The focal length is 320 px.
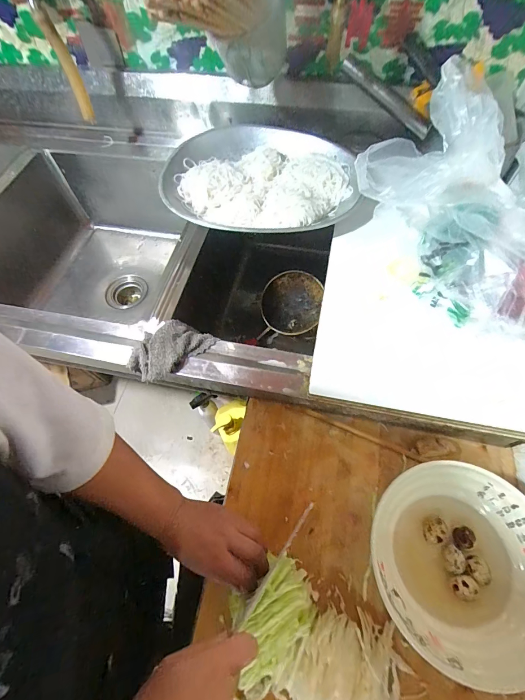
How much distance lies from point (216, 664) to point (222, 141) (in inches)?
31.73

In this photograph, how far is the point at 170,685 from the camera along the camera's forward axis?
0.25 m

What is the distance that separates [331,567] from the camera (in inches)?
16.05

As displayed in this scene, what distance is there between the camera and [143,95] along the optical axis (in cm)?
70.6

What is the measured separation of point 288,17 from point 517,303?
606 millimetres

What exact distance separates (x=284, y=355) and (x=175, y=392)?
89.6 centimetres

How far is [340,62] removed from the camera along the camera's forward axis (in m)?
0.61

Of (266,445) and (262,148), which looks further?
(262,148)

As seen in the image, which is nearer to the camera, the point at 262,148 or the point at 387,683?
the point at 387,683

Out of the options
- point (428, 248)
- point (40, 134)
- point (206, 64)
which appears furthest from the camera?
point (40, 134)

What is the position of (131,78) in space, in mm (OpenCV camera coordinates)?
(-286, -596, 712)

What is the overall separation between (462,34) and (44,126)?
0.93 metres

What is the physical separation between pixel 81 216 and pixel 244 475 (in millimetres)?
916

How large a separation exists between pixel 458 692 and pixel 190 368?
0.48 m

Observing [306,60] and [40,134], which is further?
[40,134]

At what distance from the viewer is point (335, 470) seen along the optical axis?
0.47m

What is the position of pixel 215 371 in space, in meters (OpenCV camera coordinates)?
(-0.070, 0.032, 0.486)

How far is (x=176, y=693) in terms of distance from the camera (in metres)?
0.24

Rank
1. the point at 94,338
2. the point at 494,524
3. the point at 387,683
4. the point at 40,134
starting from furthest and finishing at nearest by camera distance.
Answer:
1. the point at 40,134
2. the point at 94,338
3. the point at 494,524
4. the point at 387,683

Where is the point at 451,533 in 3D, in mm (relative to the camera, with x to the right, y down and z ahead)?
(231, 224, 397)

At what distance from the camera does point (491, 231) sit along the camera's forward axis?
376 mm

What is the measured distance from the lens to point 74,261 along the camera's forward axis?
0.94m

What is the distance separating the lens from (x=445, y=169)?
0.32 meters
